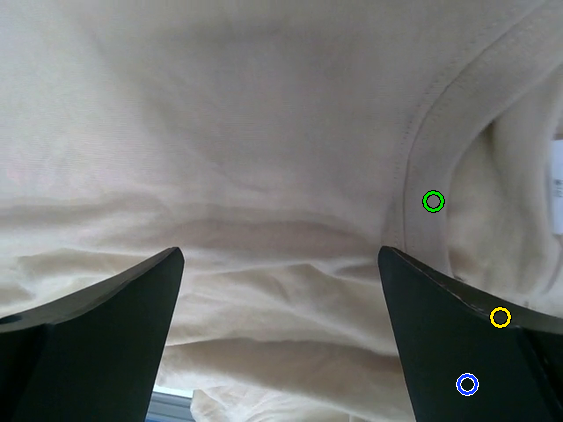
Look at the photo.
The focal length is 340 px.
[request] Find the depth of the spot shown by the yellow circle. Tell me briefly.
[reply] Maybe 7.5 cm.
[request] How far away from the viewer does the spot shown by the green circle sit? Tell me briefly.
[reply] About 14.1 cm from the camera.
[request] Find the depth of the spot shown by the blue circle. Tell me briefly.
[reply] 8.0 cm.
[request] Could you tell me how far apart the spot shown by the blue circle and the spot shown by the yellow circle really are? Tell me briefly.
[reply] About 1.9 cm.
